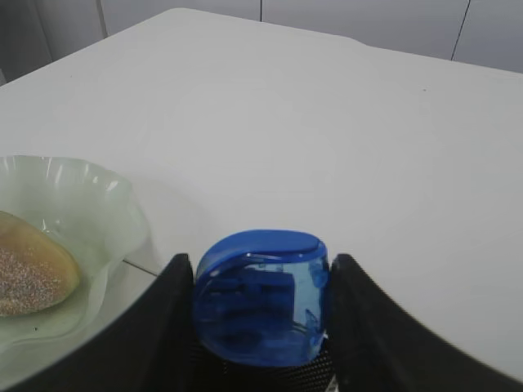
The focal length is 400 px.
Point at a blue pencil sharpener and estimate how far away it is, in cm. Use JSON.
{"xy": [260, 286], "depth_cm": 10.9}
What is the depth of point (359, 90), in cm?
61.4
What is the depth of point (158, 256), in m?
0.35
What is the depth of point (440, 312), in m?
0.31
